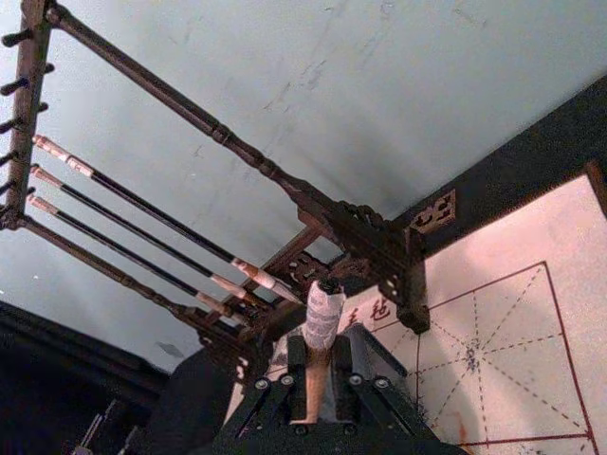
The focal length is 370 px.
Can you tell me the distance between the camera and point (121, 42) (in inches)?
13.76

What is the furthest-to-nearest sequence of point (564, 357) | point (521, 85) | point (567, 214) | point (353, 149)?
point (353, 149) > point (521, 85) > point (567, 214) > point (564, 357)

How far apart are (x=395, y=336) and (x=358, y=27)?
0.823 ft

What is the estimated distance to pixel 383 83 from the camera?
32.2 cm

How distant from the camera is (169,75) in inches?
14.30

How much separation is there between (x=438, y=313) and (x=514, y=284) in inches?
2.39

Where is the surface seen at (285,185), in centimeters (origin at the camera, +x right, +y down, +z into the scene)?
(-1.1, -3.1, 27.6)

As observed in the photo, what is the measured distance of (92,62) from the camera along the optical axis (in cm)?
37.3

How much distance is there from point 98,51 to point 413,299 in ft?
0.911

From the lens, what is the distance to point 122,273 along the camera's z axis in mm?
415

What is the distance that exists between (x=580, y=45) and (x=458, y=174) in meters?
0.136

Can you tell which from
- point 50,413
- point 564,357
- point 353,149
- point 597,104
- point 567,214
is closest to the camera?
point 564,357

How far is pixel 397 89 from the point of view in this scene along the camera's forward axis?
1.058 ft

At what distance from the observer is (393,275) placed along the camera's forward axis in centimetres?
29.7

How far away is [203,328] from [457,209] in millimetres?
308

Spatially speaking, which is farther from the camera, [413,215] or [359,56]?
[413,215]

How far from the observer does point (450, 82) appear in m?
0.308

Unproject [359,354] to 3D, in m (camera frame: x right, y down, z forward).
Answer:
(0.038, 0.083, 0.242)

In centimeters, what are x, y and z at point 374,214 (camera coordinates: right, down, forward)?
(6.3, -1.1, 32.6)

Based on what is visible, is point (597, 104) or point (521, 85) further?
point (521, 85)

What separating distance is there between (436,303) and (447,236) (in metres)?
0.067

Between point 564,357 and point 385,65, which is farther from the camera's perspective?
point 385,65

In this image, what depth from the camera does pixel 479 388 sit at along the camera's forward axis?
217mm
